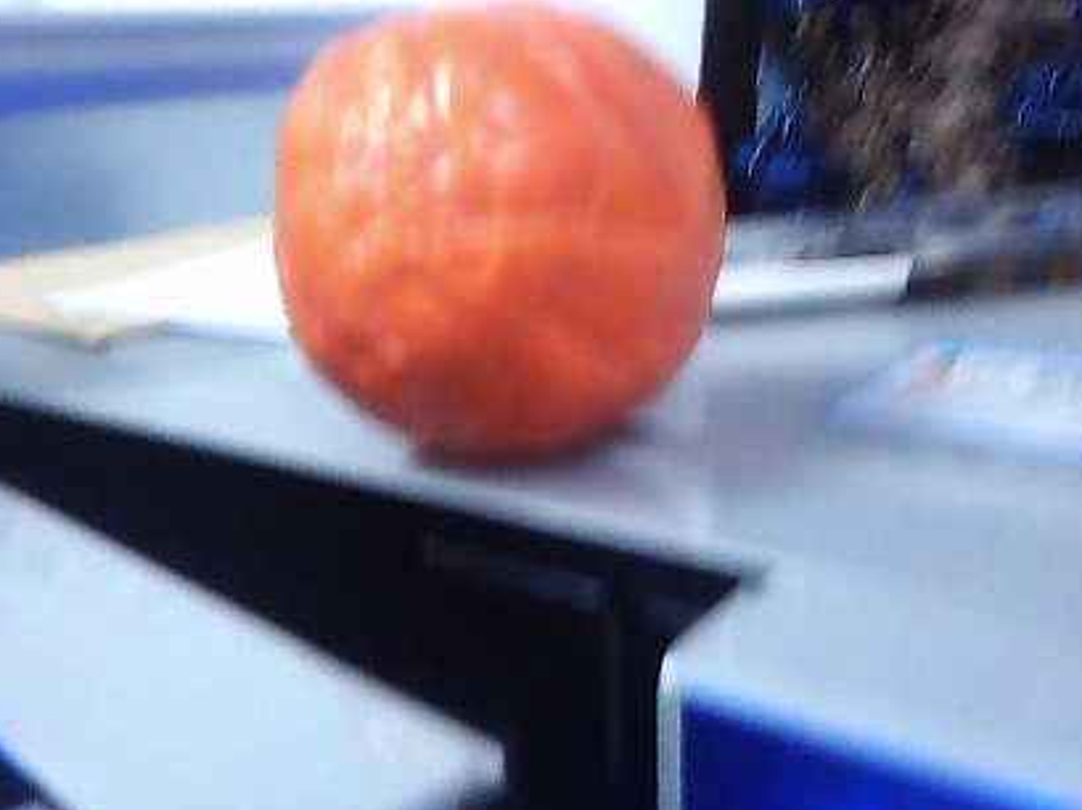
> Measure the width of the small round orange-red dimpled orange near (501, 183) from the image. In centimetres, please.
Approx. 6.3 cm.
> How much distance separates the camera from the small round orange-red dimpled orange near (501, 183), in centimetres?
Approx. 15.3 cm.
